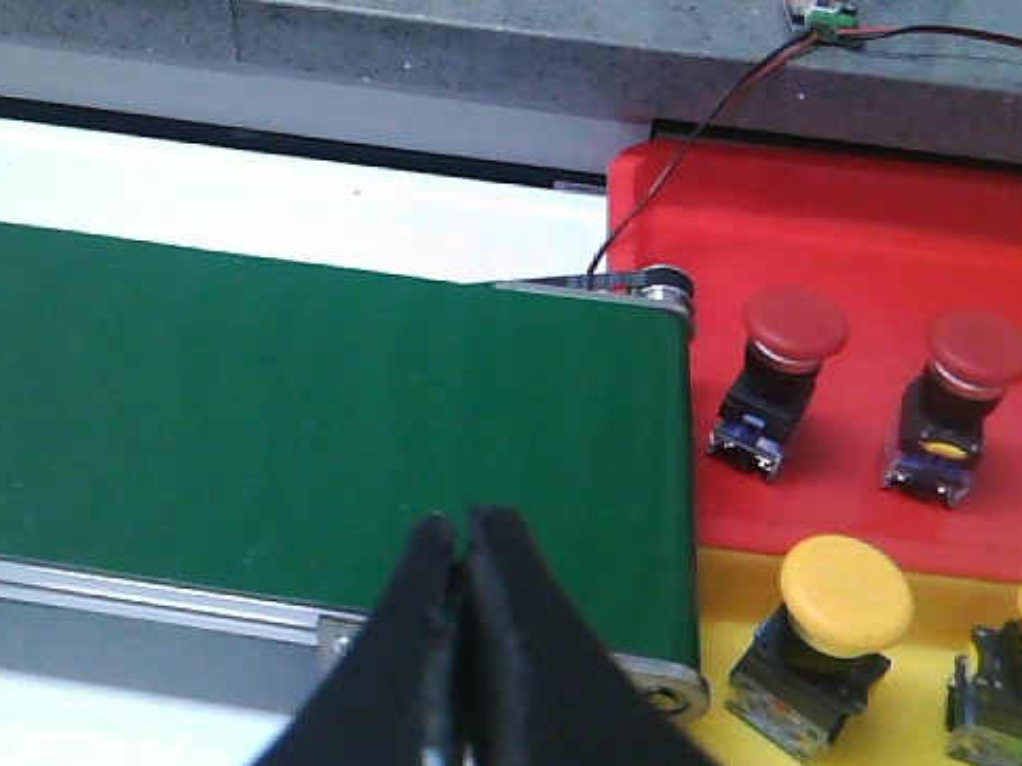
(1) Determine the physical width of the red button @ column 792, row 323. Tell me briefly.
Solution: roughly 1.4 inches
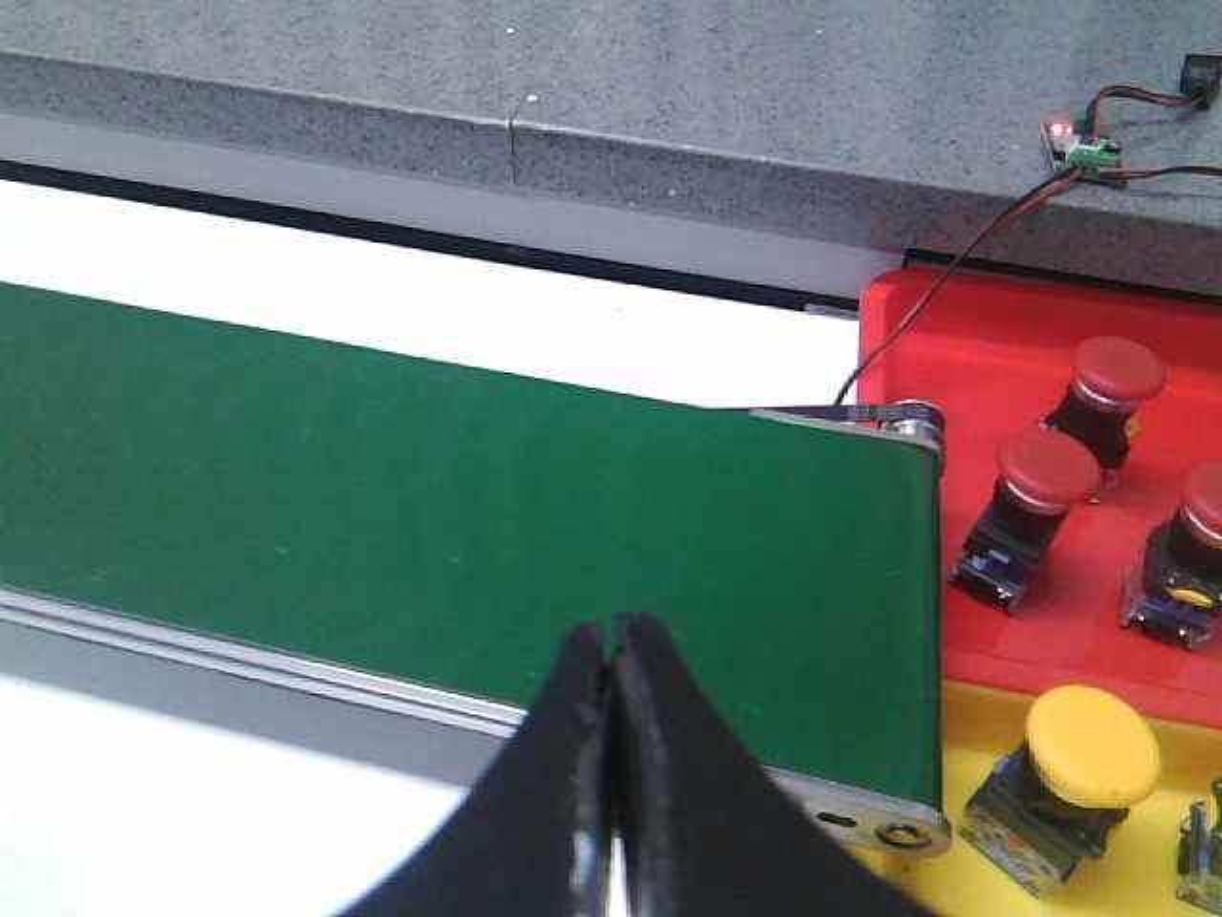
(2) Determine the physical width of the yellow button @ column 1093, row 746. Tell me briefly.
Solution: roughly 1.4 inches
